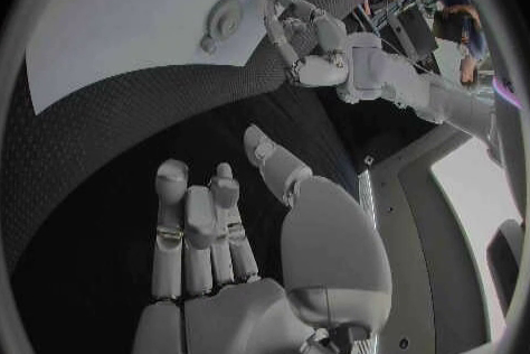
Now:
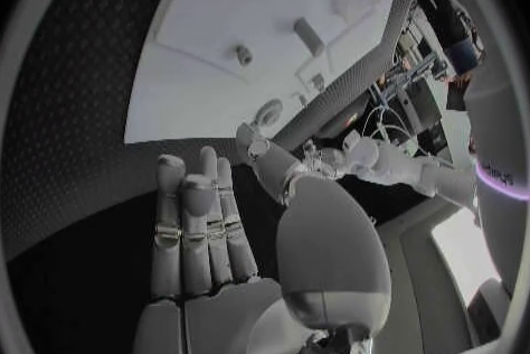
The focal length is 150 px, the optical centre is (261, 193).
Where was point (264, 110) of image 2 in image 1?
[216, 11]
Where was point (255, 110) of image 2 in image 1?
[204, 14]
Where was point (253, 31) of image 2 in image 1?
out of view
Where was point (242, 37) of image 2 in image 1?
out of view
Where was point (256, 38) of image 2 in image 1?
out of view
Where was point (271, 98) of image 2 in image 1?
out of view
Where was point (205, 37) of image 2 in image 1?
out of view
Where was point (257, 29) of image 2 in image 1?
out of view
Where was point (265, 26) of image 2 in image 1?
out of view
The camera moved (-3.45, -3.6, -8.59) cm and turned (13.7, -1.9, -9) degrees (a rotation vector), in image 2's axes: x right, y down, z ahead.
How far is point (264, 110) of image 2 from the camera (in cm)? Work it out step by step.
Match in image 1: (216, 11)
Lens distortion: too large to triangulate
Estimated depth ~ 26.5 cm
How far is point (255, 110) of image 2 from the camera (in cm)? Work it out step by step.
Match in image 1: (204, 14)
Lens distortion: too large to triangulate
Estimated depth ~ 26.2 cm
